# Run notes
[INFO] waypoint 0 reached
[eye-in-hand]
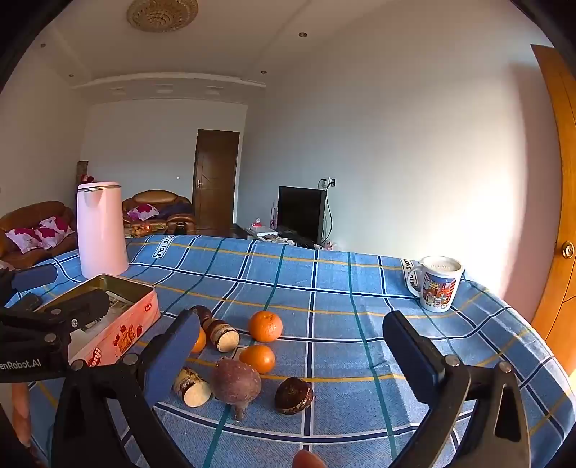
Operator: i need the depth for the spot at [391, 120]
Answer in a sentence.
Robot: The camera is separated from the spot at [391, 120] by 1187 mm.
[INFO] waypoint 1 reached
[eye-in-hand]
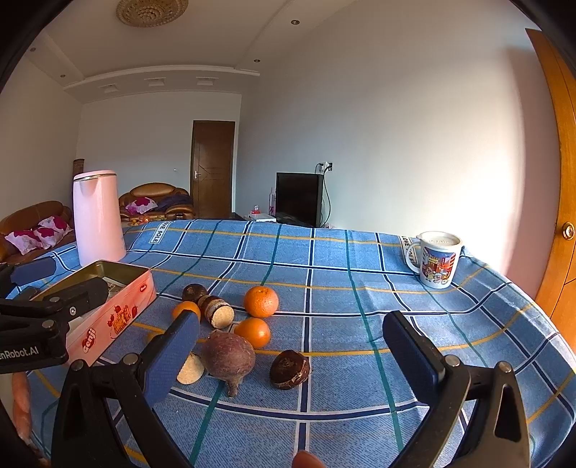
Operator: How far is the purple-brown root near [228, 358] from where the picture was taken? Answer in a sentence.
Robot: The depth at the purple-brown root near [228, 358] is 162 mm.
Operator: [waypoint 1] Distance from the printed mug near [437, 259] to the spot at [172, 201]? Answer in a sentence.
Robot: Taking depth into account, the spot at [172, 201] and the printed mug near [437, 259] are 3688 mm apart.
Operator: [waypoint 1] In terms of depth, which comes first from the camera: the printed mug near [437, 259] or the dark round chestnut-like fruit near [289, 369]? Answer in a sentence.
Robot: Looking at the printed mug near [437, 259] and the dark round chestnut-like fruit near [289, 369], what sits nearer the lens is the dark round chestnut-like fruit.
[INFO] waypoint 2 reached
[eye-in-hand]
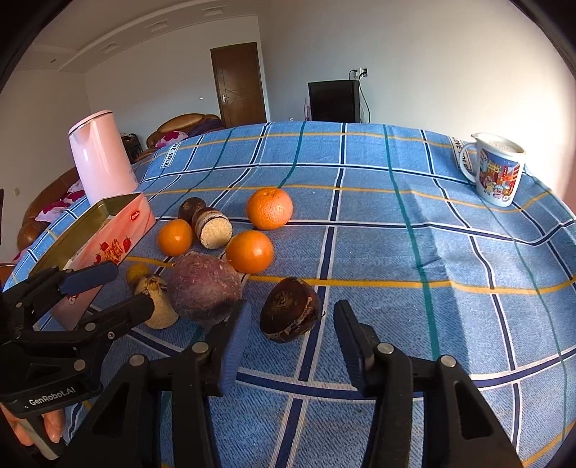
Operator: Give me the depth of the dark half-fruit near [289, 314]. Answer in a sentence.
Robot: The distance between the camera and the dark half-fruit near [289, 314] comes out to 118 mm.
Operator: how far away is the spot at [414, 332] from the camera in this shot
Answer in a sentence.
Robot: From the look of it, the spot at [414, 332] is 118 mm from the camera.
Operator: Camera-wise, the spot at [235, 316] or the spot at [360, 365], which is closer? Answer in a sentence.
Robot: For the spot at [235, 316] versus the spot at [360, 365], closer to the camera is the spot at [360, 365].
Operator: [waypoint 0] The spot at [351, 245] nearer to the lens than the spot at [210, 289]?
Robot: No
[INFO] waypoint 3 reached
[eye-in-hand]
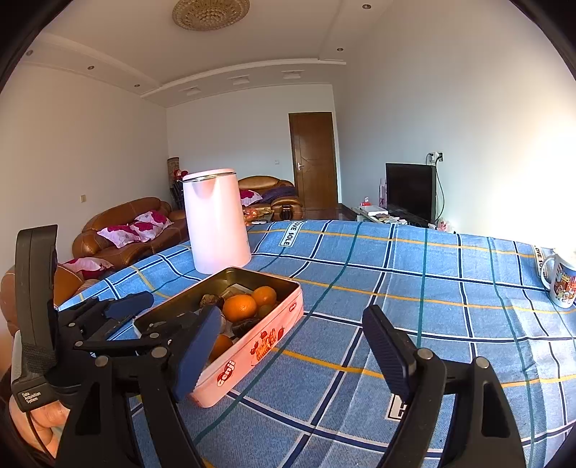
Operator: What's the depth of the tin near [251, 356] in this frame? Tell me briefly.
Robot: The tin near [251, 356] sits 216 mm from the camera.
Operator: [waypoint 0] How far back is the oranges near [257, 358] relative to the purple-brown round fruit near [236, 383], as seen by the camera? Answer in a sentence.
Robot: The depth of the oranges near [257, 358] minus the depth of the purple-brown round fruit near [236, 383] comes out to 58 mm.
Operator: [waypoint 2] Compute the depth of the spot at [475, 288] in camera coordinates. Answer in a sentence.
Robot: Relative to the camera, the spot at [475, 288] sits at a depth of 132 mm.
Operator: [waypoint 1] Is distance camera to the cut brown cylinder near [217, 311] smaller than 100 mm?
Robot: No
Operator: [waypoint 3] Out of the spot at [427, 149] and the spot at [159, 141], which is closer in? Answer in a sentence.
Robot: Weighing the spot at [427, 149] against the spot at [159, 141] for camera distance, the nearer is the spot at [427, 149].
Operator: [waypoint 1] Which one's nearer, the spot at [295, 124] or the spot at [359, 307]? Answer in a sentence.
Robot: Of the spot at [295, 124] and the spot at [359, 307], the shallower in depth is the spot at [359, 307].
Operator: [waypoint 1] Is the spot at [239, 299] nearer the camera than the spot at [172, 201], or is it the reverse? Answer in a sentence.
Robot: Between the spot at [239, 299] and the spot at [172, 201], the one closer to the camera is the spot at [239, 299].
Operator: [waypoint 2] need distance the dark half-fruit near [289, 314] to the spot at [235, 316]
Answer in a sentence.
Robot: The dark half-fruit near [289, 314] and the spot at [235, 316] sit about 34 mm from each other.
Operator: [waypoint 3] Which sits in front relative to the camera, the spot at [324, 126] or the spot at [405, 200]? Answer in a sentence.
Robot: From the camera's viewpoint, the closer of the spot at [324, 126] and the spot at [405, 200] is the spot at [405, 200].
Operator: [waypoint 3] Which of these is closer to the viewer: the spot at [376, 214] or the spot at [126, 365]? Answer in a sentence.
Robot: Comparing the spot at [376, 214] and the spot at [126, 365], the smaller distance from the camera belongs to the spot at [126, 365].
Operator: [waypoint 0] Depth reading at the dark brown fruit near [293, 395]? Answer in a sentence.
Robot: Relative to the camera, the dark brown fruit near [293, 395] sits at a depth of 172 mm.
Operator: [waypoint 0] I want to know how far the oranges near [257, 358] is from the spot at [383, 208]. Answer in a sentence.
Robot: Between the oranges near [257, 358] and the spot at [383, 208], the distance is 1373 mm.
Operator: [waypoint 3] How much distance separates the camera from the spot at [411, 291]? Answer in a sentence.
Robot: Seen from the camera, the spot at [411, 291] lies at a depth of 321 mm.
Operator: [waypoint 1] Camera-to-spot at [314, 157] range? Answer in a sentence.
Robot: In camera coordinates, the spot at [314, 157] has a depth of 1948 mm.
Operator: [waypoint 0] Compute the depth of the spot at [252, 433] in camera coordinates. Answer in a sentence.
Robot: The picture puts the spot at [252, 433] at a depth of 143 mm.
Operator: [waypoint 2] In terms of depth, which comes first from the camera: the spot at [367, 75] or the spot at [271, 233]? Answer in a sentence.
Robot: In the depth comparison of the spot at [367, 75] and the spot at [271, 233], the closer one is the spot at [271, 233].
